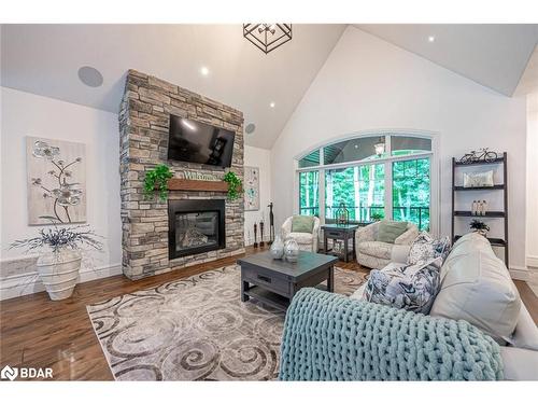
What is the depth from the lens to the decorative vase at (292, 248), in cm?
251.0
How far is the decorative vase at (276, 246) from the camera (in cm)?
260.2
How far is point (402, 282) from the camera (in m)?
1.15
